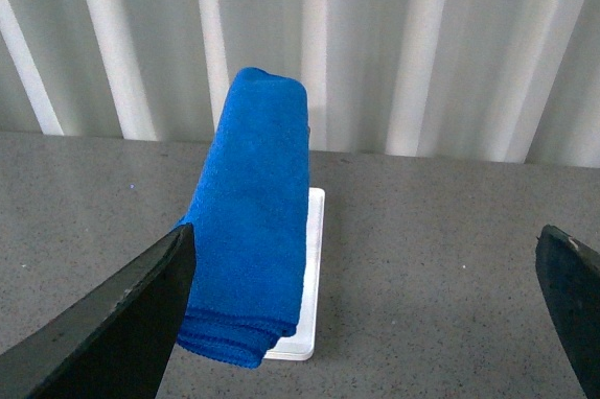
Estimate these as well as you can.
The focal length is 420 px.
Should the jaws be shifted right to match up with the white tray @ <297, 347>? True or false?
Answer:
false
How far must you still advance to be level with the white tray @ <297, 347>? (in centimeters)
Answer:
16.2
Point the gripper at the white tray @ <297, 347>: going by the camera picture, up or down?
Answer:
down
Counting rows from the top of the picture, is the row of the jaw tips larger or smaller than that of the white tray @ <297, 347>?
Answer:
smaller
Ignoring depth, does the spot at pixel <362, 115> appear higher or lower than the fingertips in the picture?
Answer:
higher
